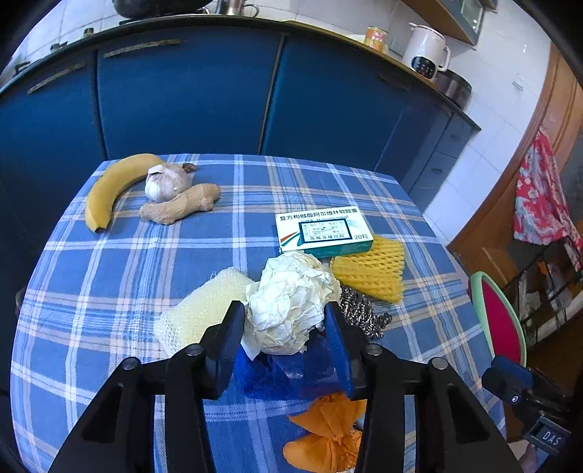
How far is the spot at pixel (x=265, y=320) from where the picture was taken, in centimeters? Round it.

11 centimetres

what is distance of the crumpled white paper ball seen at (x=292, y=298) to the camera
(in centimeters) Round it.

11 centimetres

Which is nearer in depth, the spot at pixel (x=335, y=299) or the spot at pixel (x=102, y=240)?

the spot at pixel (x=335, y=299)

What is the distance between the camera and the spot at pixel (x=158, y=198), in centimeters? Round it.

21 centimetres

Which is further off, the spot at pixel (x=325, y=112) or the spot at pixel (x=357, y=186)?

the spot at pixel (x=325, y=112)

Tell me the distance from the viewpoint to the spot at pixel (x=372, y=115). (in centimeters) Round it.

57 centimetres

